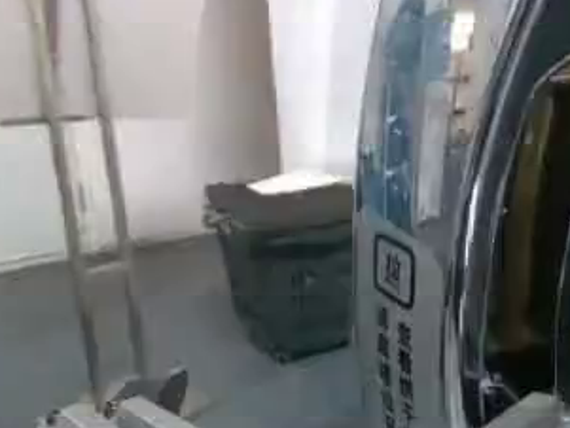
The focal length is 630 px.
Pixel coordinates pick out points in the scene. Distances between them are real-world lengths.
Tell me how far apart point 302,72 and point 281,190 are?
0.423 meters

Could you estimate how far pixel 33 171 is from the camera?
122.88 inches

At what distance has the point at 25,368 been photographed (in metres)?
1.823

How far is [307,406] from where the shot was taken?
4.607 ft

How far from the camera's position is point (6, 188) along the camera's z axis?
10.126ft

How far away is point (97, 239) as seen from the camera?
3283 mm

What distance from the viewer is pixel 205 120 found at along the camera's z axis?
3.206 meters

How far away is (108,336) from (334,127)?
961 millimetres

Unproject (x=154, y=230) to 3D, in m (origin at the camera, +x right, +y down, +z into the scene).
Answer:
(-0.655, 0.082, 3.177)

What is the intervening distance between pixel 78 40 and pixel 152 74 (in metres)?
0.227

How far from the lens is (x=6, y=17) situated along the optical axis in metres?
1.257

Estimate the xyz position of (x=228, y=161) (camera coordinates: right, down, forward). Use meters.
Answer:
(-0.293, -0.270, 3.296)

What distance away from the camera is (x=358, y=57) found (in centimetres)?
176.2

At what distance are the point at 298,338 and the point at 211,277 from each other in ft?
3.275

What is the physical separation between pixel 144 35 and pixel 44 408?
940mm

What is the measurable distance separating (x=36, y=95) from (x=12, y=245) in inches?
78.31

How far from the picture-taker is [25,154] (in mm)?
3097

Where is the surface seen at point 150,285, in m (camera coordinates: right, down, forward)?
(-0.549, 0.291, 2.578)
